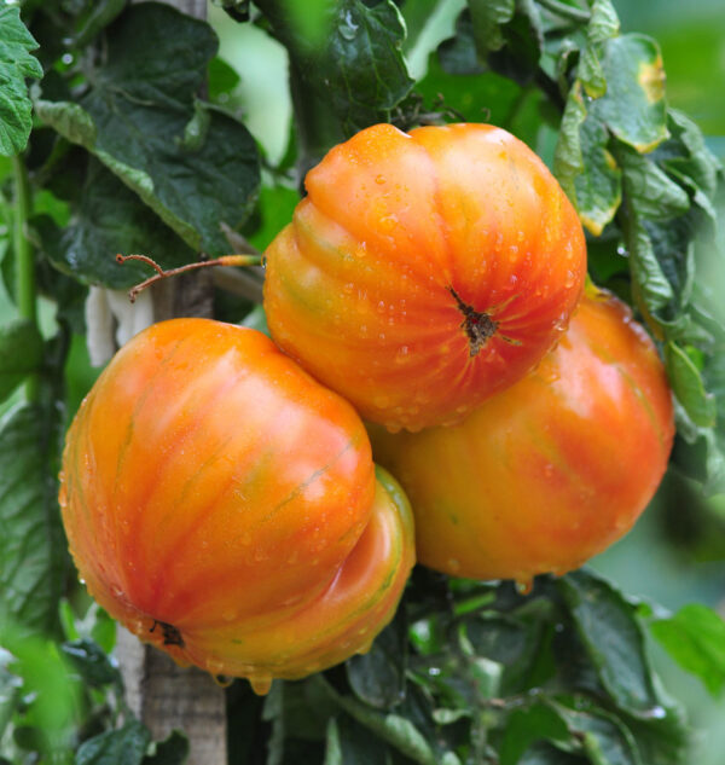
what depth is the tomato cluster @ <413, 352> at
Approx. 378 millimeters
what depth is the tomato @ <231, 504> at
Approx. 370 millimeters
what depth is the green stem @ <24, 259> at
Approx. 481 millimeters
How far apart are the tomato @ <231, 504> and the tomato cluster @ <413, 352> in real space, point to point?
Approx. 61 millimeters
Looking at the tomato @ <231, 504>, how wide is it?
Approx. 97 millimeters
